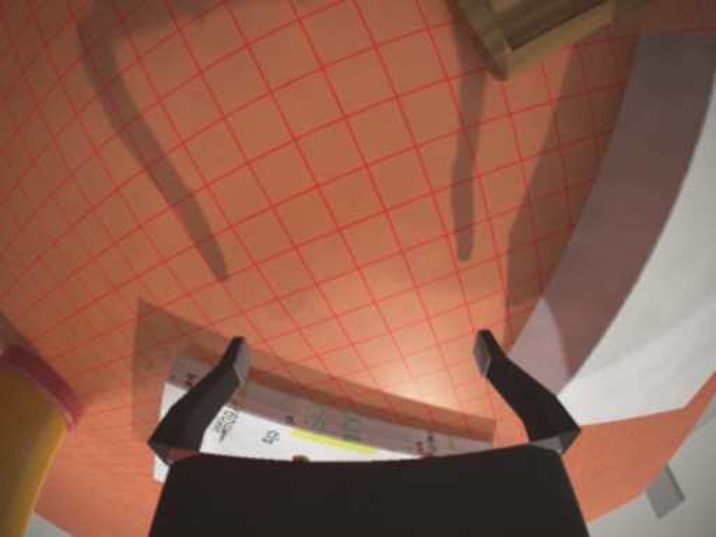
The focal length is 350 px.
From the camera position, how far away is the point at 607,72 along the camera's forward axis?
0.332 feet

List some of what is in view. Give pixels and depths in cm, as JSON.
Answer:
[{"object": "box", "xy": [639, 252], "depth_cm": 9.9}]

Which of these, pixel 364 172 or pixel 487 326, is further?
pixel 487 326

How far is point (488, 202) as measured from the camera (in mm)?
132

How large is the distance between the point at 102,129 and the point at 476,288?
178 millimetres

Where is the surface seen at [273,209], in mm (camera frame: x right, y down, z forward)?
(-33, -23, 130)

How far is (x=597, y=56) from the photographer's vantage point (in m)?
0.10

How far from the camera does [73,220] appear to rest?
0.413ft

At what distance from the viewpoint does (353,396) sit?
19.0 cm

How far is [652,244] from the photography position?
0.09m

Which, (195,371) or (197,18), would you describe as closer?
(197,18)

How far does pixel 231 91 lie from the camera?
106 mm

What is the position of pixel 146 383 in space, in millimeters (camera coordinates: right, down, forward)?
(-135, 73, 184)

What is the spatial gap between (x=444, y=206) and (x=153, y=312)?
0.15 meters

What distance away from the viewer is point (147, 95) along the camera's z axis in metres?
0.10

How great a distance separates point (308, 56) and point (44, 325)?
224 millimetres

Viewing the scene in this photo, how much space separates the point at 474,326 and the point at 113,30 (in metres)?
0.21

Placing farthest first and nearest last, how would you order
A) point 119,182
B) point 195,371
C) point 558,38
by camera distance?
1. point 195,371
2. point 119,182
3. point 558,38
